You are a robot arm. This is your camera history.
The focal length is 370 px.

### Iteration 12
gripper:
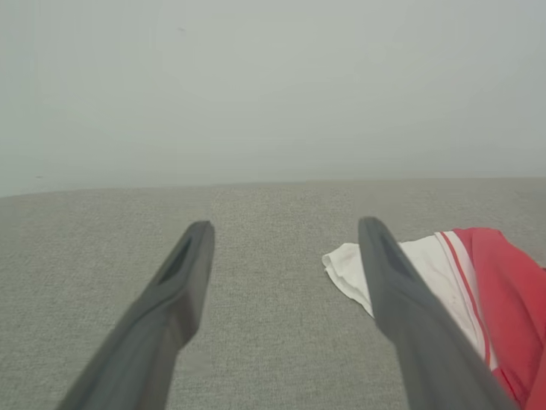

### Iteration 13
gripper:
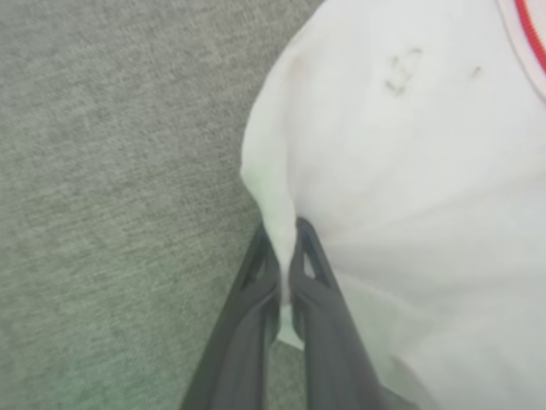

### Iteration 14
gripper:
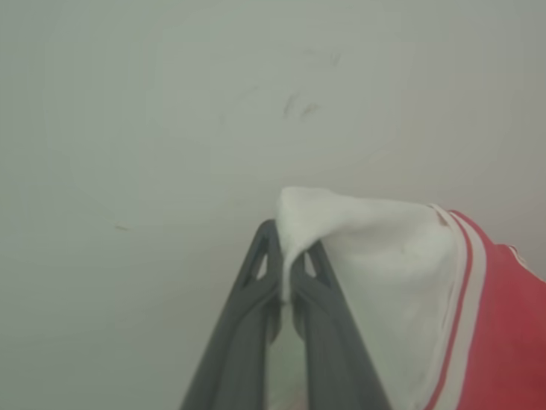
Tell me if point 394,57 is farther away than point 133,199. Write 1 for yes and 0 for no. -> 0
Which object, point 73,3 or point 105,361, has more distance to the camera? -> Point 105,361.
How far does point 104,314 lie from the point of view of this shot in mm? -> 284mm.
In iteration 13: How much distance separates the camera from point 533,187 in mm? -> 102mm.
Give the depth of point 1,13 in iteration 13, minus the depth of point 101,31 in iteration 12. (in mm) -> -429mm.
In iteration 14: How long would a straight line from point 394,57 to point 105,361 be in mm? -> 312mm.
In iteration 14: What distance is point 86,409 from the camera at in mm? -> 324mm.
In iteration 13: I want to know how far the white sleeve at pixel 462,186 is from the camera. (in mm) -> 102mm.
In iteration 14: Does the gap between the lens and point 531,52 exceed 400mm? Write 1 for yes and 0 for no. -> 0
